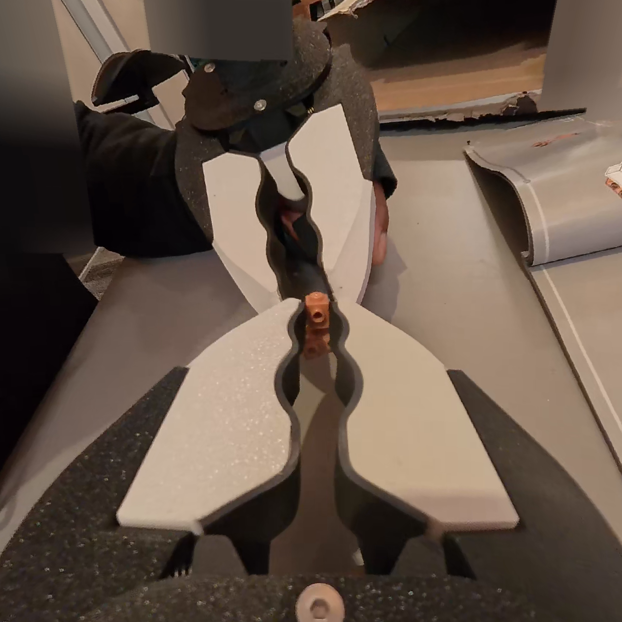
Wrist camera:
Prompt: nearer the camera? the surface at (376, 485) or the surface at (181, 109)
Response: surface at (376, 485)

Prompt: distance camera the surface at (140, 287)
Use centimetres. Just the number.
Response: 33.7

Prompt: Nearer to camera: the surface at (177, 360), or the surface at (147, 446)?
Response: surface at (147, 446)

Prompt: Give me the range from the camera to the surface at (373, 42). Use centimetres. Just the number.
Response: 50.2

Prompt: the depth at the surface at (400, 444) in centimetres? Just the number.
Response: 7.5

